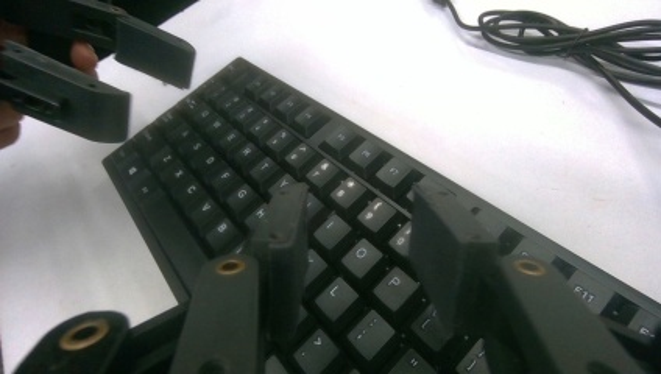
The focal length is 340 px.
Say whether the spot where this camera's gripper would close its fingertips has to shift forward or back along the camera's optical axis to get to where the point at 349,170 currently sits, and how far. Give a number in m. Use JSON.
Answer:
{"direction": "forward", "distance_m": 0.061}

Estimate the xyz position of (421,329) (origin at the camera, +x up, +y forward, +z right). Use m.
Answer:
(-0.051, 0.120, 0.033)

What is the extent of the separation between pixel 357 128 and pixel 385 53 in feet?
0.326

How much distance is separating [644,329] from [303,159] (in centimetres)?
14.5

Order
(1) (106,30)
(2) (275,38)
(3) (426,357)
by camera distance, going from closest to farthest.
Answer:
1. (3) (426,357)
2. (1) (106,30)
3. (2) (275,38)

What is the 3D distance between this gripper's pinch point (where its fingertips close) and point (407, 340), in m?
0.055

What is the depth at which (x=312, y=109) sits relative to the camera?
0.659 ft

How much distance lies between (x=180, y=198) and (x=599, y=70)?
247mm

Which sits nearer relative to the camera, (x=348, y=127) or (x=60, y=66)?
(x=60, y=66)

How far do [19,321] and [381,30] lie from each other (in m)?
0.310

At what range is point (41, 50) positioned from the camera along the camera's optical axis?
0.189 metres

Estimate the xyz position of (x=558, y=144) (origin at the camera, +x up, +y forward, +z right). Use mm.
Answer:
(22, 175, 119)

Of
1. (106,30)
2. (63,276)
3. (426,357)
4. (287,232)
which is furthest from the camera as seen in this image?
(63,276)

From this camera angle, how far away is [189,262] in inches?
6.53

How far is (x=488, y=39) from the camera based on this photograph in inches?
9.02

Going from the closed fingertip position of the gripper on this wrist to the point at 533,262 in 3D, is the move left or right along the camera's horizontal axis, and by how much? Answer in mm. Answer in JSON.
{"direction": "right", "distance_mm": 32}

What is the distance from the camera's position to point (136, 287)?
187mm

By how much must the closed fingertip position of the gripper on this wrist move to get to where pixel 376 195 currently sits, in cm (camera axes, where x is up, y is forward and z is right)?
(0.2, 4.7, 1.3)

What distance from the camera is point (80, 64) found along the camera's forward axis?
0.183 m

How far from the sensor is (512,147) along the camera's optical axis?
181mm

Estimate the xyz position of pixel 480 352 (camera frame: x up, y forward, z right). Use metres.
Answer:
(-0.055, 0.112, 0.050)

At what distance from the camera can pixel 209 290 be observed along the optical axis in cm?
6.3

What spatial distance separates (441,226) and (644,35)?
19.5 centimetres

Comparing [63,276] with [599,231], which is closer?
[599,231]

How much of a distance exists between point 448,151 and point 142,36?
6.89 inches

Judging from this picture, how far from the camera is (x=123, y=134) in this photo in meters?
0.141

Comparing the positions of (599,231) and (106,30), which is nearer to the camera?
(599,231)
